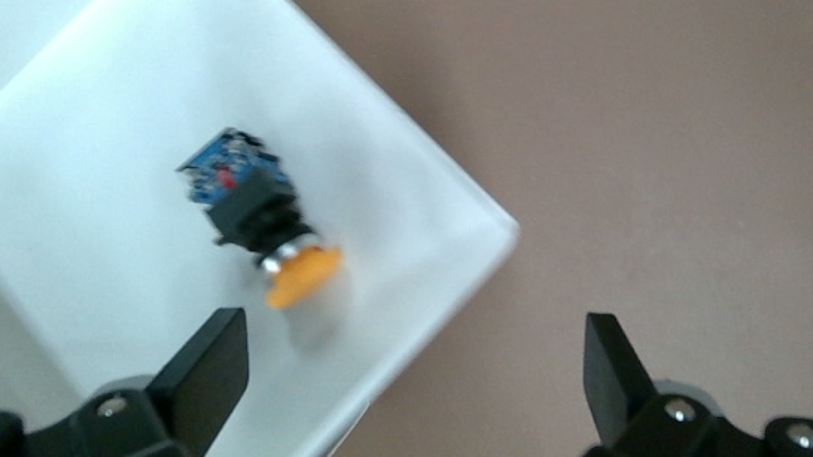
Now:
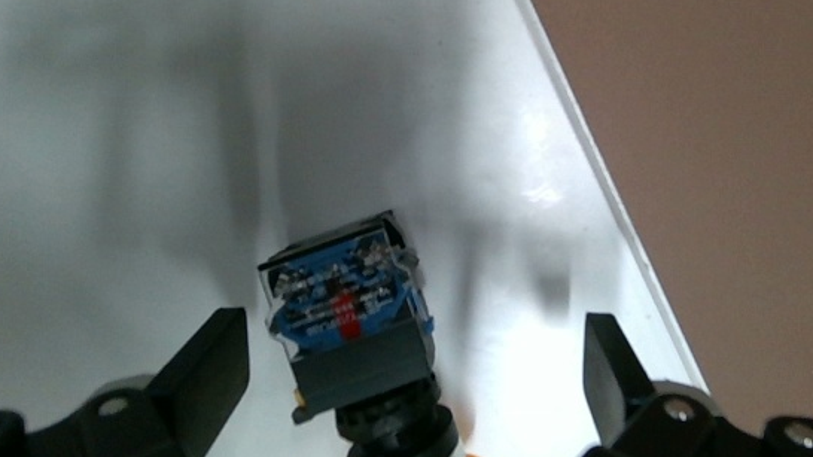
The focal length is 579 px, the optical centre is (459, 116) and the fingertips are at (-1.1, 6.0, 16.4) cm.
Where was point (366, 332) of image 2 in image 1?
[238, 183]
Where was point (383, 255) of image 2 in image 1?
[238, 144]
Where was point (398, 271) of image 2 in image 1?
[248, 149]
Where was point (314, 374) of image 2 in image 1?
[219, 213]
